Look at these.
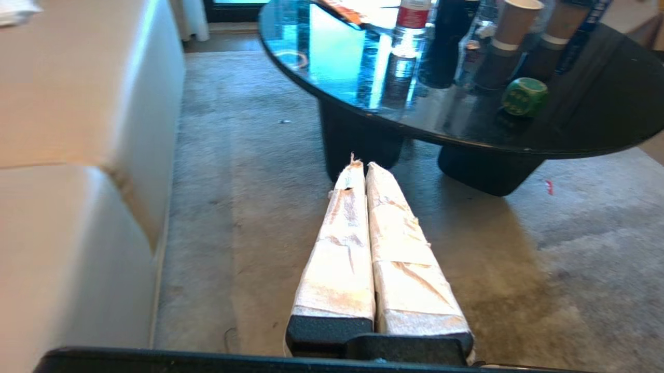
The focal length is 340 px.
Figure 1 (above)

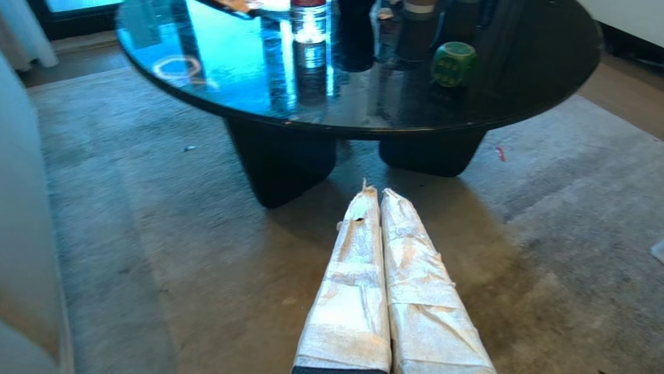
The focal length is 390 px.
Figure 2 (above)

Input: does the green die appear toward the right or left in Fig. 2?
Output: Right.
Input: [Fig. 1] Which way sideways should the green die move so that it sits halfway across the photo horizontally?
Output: Left.
